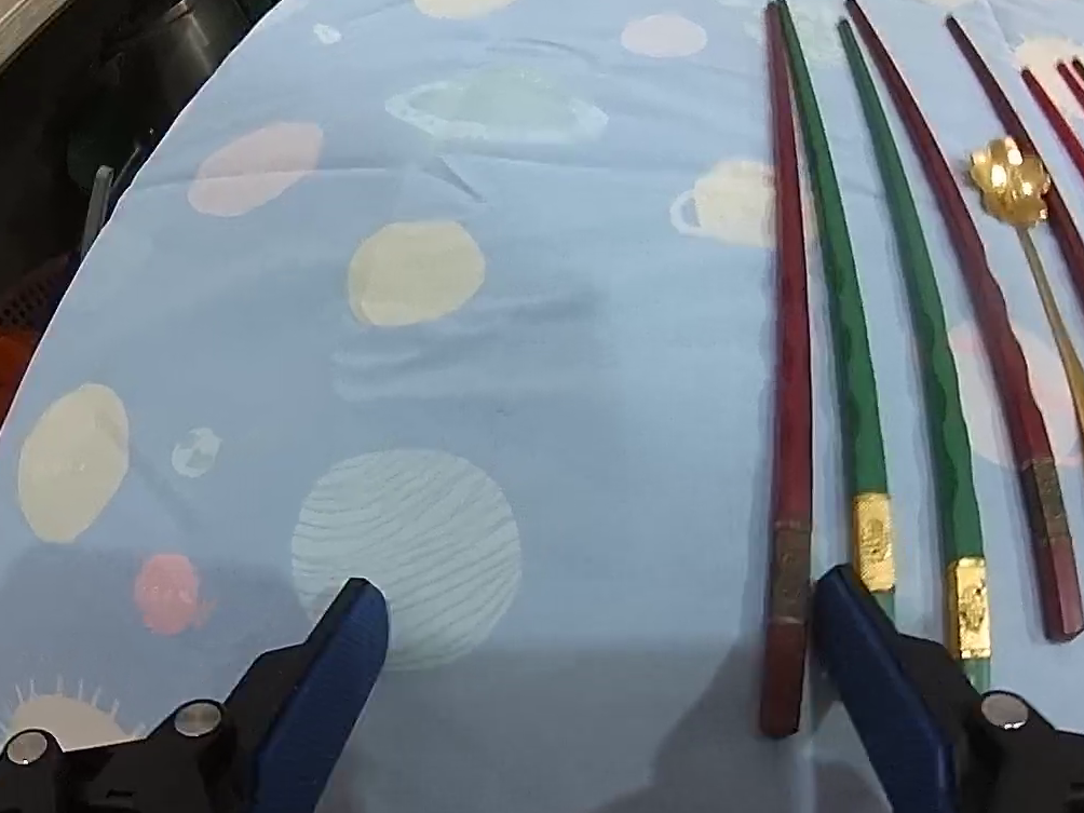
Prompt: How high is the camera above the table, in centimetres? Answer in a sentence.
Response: It's 12.2 cm up.

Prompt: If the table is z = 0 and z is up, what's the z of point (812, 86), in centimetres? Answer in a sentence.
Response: Its height is 0.0 cm.

